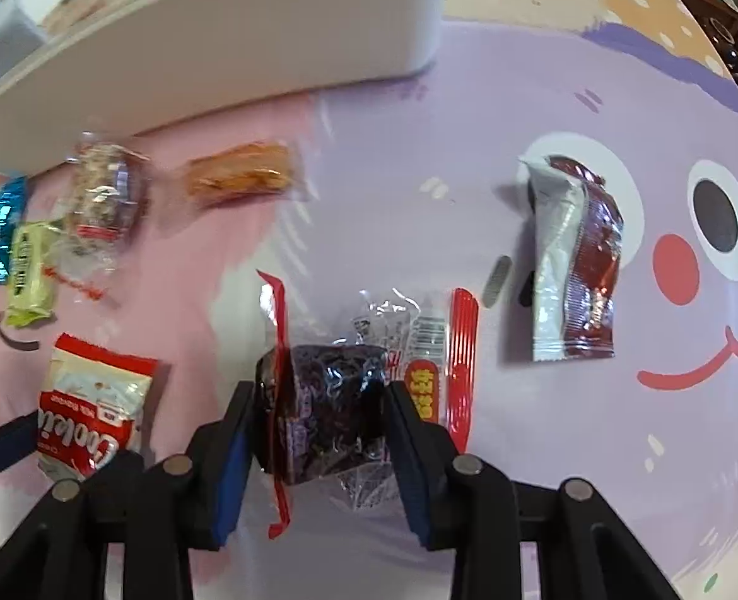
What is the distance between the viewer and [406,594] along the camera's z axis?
12.6 cm

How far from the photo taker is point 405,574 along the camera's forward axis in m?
0.128

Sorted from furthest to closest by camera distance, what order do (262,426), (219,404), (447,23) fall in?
(447,23)
(219,404)
(262,426)

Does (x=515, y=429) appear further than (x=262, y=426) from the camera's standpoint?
Yes

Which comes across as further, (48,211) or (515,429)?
(48,211)

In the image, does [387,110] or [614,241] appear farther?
[387,110]

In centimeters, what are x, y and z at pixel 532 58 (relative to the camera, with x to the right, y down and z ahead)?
(9.0, -12.3, 15.9)

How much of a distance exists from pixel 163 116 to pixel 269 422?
159 millimetres

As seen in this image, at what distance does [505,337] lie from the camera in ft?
0.461

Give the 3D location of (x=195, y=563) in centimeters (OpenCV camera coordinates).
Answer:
(-7.6, 12.4, 13.5)

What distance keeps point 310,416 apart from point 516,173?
126 mm

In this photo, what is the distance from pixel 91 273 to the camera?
6.44 inches

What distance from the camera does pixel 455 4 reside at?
169mm

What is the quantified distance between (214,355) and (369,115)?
126 mm

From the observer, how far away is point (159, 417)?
147 mm

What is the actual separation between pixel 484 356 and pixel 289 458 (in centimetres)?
8.0

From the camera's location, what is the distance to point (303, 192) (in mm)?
158

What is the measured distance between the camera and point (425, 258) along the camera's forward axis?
0.487 feet

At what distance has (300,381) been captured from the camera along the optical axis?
0.104 meters

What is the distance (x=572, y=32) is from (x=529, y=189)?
120 mm

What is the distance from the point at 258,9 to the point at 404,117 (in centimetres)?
7.9

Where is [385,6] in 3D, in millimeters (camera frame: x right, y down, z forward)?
(10, -107, 112)

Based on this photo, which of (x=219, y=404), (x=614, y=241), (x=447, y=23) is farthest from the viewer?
(x=447, y=23)
